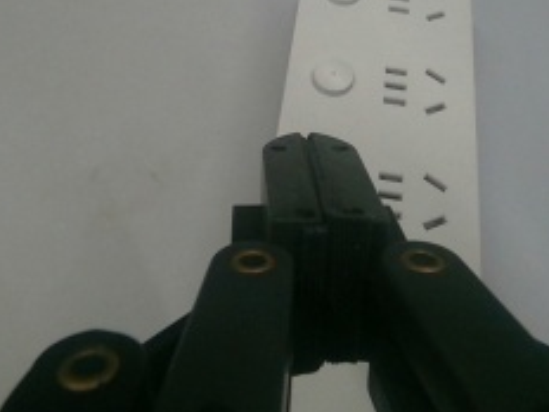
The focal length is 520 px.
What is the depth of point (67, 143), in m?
0.203
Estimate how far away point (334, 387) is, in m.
0.124
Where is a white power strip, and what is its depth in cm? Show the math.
Pixel: (379, 91)
Endpoints: (281, 108), (473, 101)
Span in pixels = √((473 - 281)² + (108 - 101)²) = 192 px
Physical span ≈ 6.7 cm
Depth = focal length × physical span / span in pixels = 520 × 6.7 / 192 = 18.1 cm
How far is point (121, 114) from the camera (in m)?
0.210
